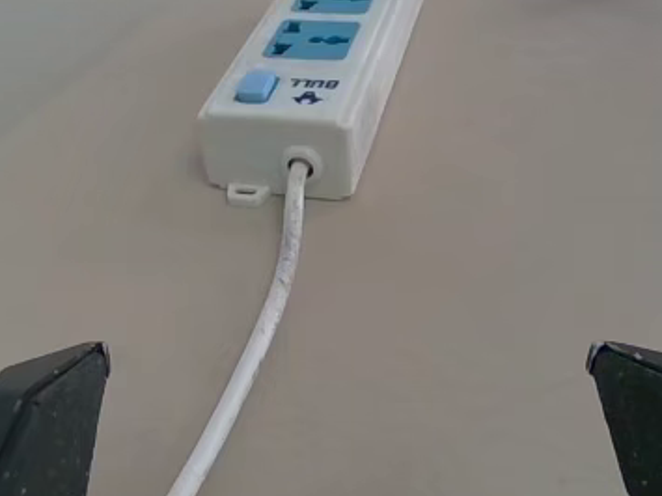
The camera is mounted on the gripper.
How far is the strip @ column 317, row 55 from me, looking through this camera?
Close to 278 mm.
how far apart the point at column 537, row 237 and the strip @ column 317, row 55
The distance is about 104 mm.
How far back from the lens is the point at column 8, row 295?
Roughly 236 mm from the viewpoint.
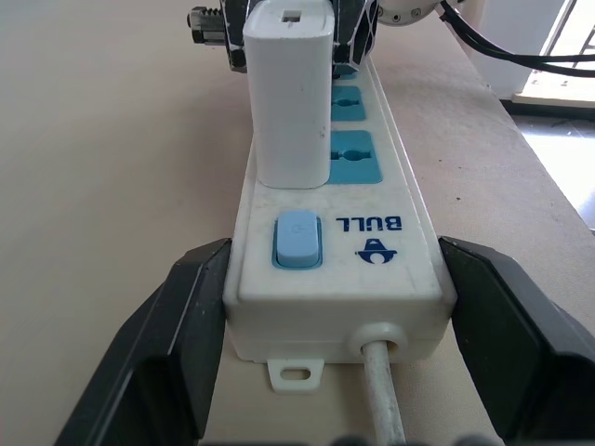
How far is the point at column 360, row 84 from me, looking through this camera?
Close to 171 mm.
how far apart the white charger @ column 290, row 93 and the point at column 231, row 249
The distance is about 44 mm.
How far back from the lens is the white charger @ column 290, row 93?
Roughly 92 mm from the viewpoint.
